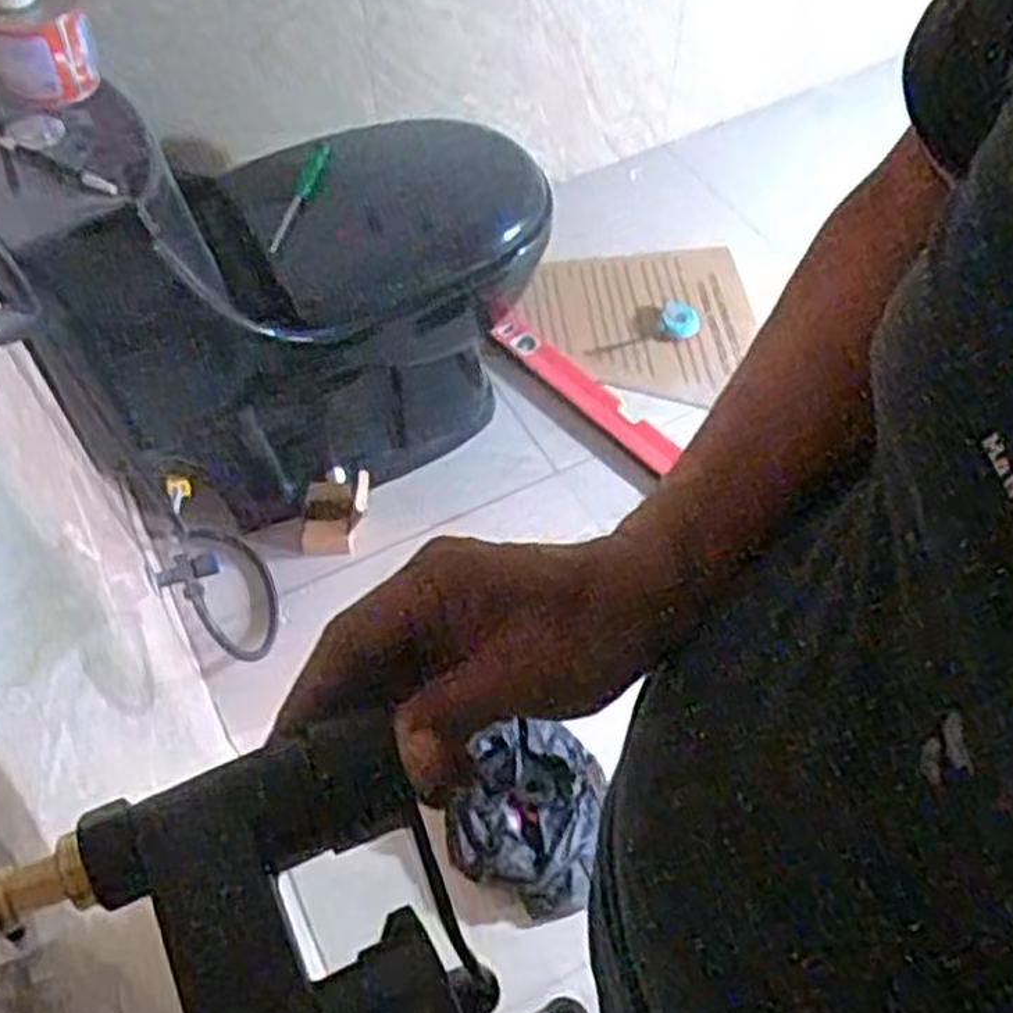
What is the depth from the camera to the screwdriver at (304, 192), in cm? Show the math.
Opposite edges: (325, 142), (274, 257)
Real span across the line of sight ≈ 16.0 cm
Span in pixels = √((325 - 274)² + (257 - 142)²) = 126 px
Focal length ≈ 990 px
Depth = focal length · real span / span in pixels = 990 · 16.0 / 126 = 125.7 cm
